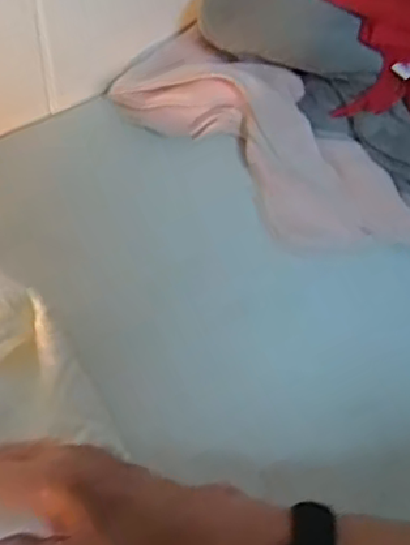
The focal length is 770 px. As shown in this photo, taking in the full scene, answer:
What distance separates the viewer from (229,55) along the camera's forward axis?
2.139 ft

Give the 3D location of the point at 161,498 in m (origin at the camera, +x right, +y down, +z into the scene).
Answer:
(-0.023, 0.120, 0.425)

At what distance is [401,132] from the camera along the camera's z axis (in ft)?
2.046

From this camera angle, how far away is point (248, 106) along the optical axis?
65.7 cm

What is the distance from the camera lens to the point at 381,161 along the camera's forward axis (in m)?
0.637

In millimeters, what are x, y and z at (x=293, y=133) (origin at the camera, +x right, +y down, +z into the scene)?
(76, -121, 656)

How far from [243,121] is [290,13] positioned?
0.326 feet

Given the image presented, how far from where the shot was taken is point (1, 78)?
0.618 m

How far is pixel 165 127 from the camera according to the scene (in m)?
0.680

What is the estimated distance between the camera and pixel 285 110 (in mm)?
657

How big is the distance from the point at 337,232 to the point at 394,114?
10.7 centimetres

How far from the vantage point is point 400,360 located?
1.954 ft

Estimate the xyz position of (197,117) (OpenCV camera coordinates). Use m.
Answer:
(-0.006, -0.137, 0.669)

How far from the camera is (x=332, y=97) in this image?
650mm

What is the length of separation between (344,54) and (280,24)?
0.059 metres
